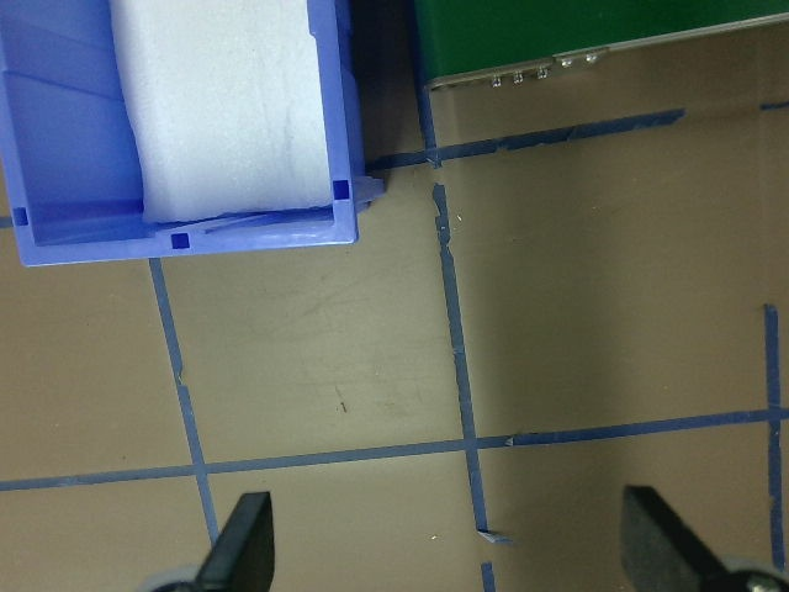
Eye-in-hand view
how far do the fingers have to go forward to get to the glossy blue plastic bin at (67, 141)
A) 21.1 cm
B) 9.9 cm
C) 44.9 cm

A

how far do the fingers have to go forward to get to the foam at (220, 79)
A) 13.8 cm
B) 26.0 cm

B

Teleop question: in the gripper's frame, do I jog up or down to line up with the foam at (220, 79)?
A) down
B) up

B

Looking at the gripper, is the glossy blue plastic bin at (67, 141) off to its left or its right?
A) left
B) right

A

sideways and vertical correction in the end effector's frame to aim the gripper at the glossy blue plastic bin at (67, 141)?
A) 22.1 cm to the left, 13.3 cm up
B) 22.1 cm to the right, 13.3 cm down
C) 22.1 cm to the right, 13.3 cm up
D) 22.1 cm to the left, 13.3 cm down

A

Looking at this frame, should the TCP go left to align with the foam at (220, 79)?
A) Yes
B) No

A

